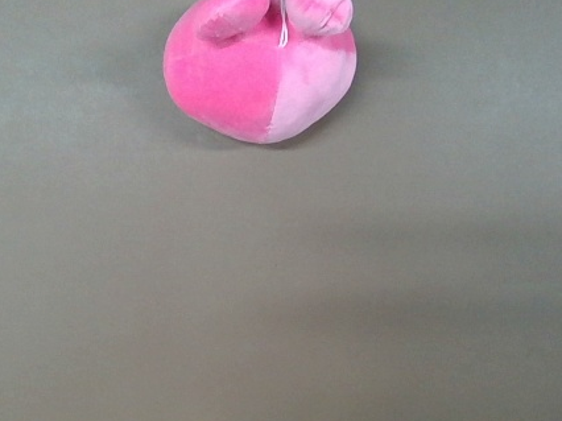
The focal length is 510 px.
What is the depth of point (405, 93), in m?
0.556
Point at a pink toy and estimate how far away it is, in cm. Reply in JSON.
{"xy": [260, 56], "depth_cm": 42.8}
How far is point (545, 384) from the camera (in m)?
0.629
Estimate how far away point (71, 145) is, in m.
0.585
